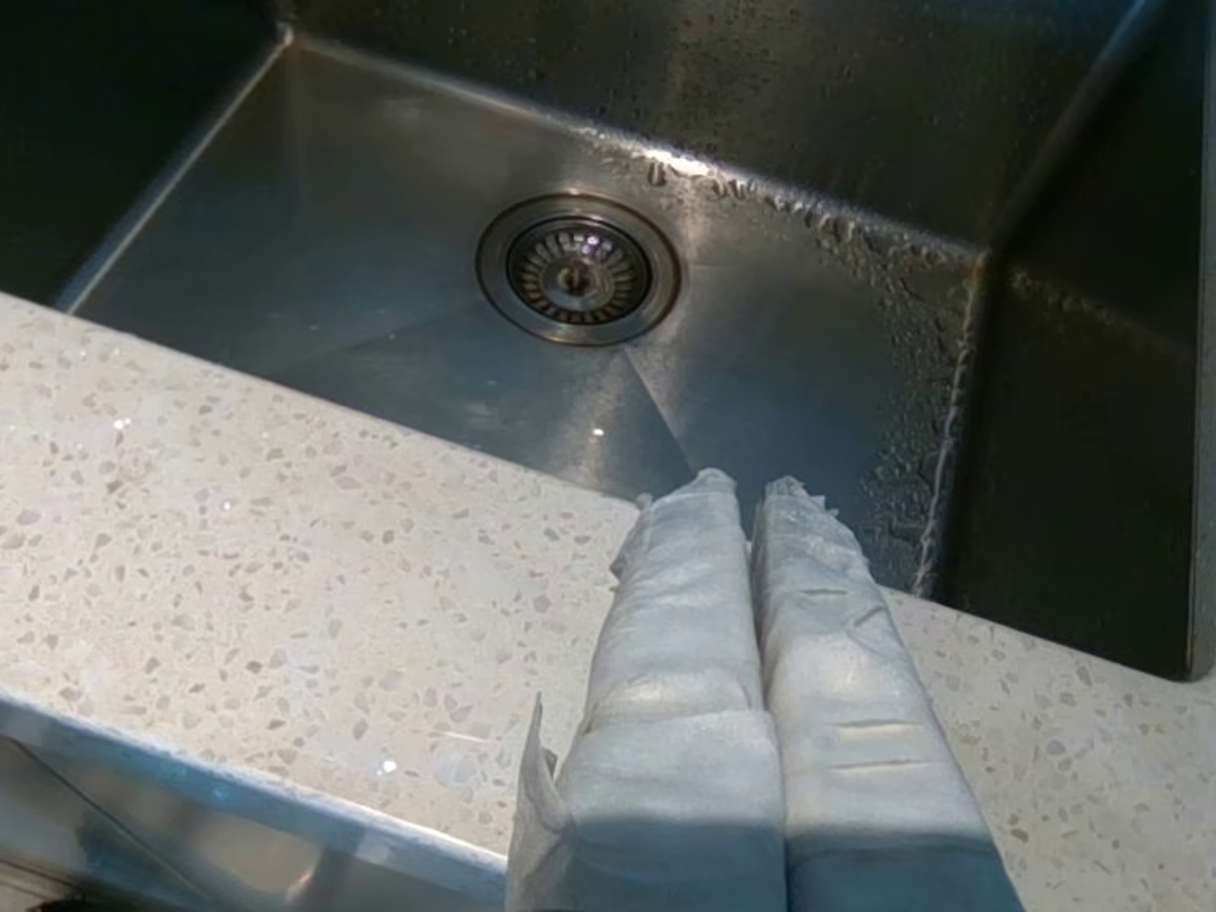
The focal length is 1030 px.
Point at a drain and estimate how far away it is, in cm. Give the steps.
Pixel: (577, 267)
Edges: (477, 270), (677, 270)
Span in pixels = 677 - 477 = 200 px
Physical span: about 11.7 cm
Depth = focal length * physical span / span in pixels = 1030 * 11.7 / 200 = 60.3 cm
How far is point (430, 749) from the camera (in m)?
0.223
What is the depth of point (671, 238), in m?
0.617
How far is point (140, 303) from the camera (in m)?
0.547
